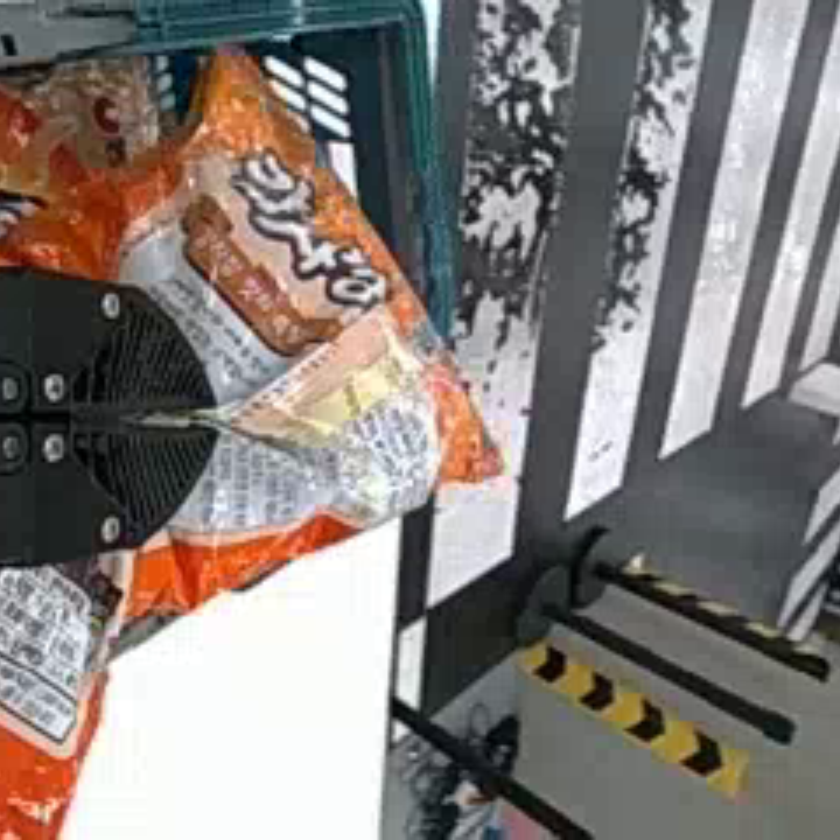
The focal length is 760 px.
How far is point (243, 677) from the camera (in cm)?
58.1
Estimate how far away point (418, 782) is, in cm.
253.5
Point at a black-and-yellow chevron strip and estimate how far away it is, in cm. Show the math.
Pixel: (603, 694)
Edge pixels: (522, 654), (745, 779)
Size in the image = √((745 - 522)² + (779 - 654)²) = 256 px
Real size ≈ 80.4 cm
Distance = focal length · real size / size in the image = 760 · 80.4 / 256 = 238.7 cm
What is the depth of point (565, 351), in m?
2.433
